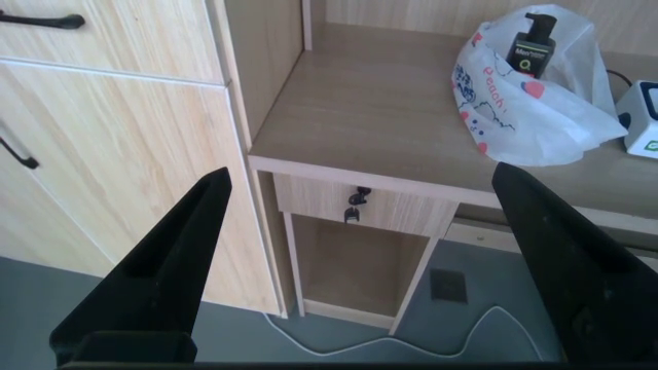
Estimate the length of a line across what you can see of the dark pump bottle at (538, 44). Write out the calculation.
Real span ≈ 5.8 cm
Opposite edges: (517, 35), (553, 51)
Span in the image = √((553 - 517)² + (51 - 35)²) = 39 px
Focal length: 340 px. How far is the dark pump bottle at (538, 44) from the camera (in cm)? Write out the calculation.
Distance from the camera = focal length × real span / span in the image = 340 × 5.8 / 39 = 50.6 cm
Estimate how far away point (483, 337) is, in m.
0.96
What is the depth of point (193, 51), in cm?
37.0
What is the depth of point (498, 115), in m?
0.47
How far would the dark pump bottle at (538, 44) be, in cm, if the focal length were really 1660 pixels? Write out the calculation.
Distance from the camera = focal length × real span / span in the image = 1660 × 5.8 / 39 = 246.9 cm
